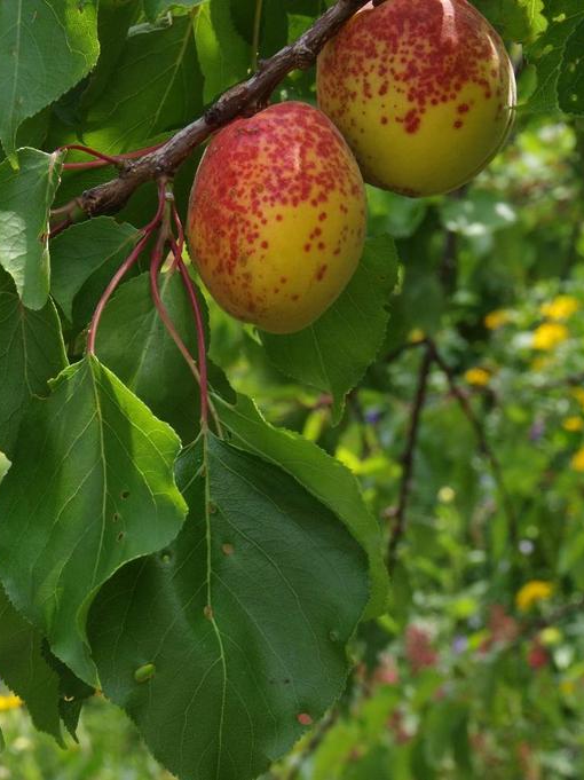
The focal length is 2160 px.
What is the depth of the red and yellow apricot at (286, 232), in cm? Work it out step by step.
Edge pixels: (277, 103), (277, 334)
Actual span ≈ 5.1 cm
Span in pixels = 334 - 103 = 231 px
Depth = focal length · actual span / span in pixels = 2160 · 5.1 / 231 = 47.7 cm
